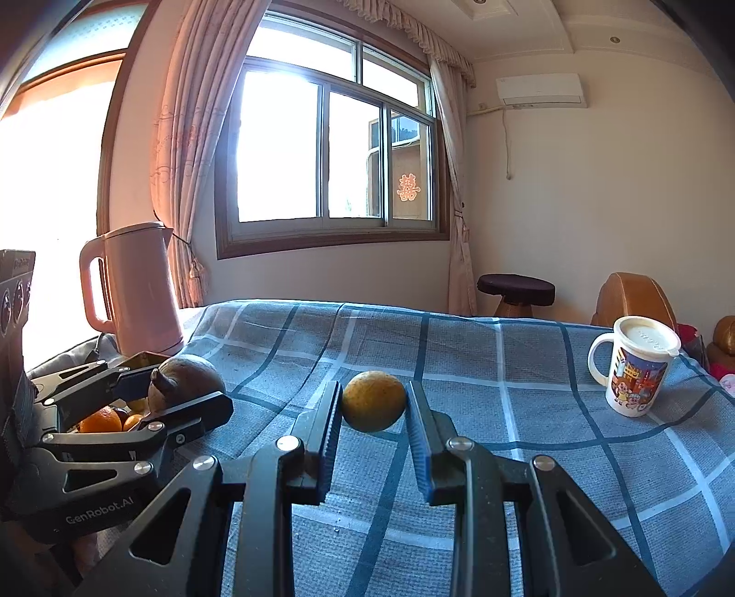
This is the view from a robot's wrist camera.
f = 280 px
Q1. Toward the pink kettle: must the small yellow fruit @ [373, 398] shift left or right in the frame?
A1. Left.

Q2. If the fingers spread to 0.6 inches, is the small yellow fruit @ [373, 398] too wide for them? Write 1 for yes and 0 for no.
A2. 1

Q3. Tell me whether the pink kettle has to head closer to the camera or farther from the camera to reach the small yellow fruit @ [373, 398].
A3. Closer.

